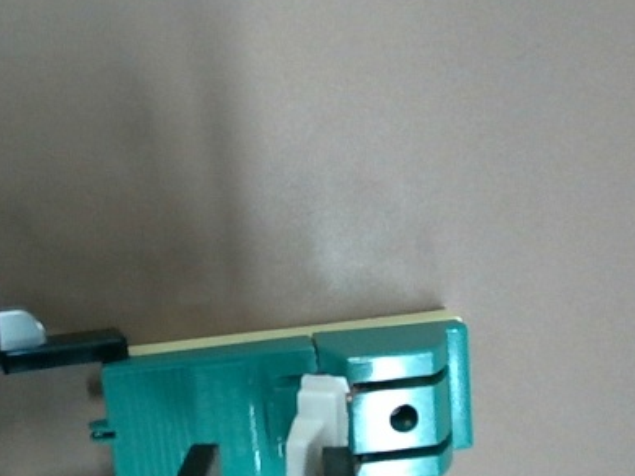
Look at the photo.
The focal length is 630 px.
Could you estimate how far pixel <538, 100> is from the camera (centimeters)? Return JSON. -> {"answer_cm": 23.7}
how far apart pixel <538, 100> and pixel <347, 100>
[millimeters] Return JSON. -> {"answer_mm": 71}
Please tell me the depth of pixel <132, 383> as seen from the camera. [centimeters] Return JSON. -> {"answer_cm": 19.5}
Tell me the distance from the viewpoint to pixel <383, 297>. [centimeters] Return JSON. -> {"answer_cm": 23.3}
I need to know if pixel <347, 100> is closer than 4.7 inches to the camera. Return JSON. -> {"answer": false}
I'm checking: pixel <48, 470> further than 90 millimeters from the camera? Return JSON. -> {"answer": true}
